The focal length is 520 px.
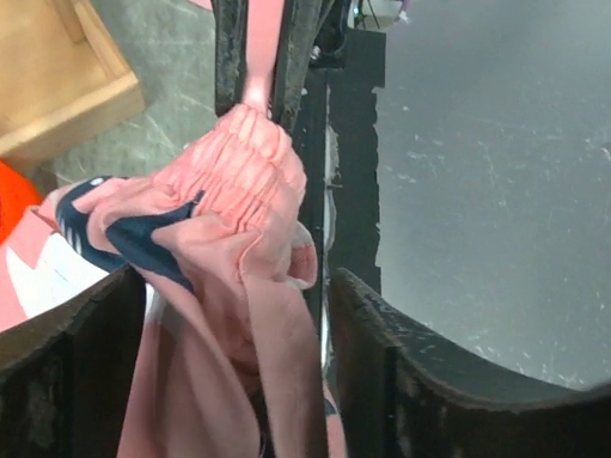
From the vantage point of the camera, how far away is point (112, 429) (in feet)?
0.37

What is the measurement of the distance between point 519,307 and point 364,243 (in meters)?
0.16

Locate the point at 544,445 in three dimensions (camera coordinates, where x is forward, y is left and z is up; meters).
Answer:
(0.046, -0.020, -0.018)

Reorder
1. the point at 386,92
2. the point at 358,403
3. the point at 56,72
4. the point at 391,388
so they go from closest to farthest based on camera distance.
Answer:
the point at 391,388
the point at 358,403
the point at 56,72
the point at 386,92

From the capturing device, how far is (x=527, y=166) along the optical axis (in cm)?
55.1

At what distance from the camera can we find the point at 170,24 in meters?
0.52

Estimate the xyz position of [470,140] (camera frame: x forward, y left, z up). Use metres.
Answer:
(0.547, -0.168, 0.092)

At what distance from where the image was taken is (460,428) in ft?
0.18

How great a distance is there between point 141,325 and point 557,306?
483 millimetres

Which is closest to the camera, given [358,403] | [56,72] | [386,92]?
[358,403]

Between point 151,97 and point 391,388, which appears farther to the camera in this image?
point 151,97

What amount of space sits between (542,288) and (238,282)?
0.49 metres

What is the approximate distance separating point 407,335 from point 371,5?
537 mm

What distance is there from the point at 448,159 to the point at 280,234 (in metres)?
0.46

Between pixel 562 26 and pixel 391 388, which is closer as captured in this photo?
pixel 391 388

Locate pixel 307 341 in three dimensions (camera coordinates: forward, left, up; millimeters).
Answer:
(101, 0, -22)

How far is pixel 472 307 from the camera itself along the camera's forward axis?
0.51 metres

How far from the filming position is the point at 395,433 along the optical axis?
3.16 inches

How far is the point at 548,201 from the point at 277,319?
1.691 feet

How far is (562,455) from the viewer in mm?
44

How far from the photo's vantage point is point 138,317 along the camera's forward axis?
0.441 ft

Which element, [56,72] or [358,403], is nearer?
[358,403]

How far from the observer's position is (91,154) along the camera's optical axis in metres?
0.48
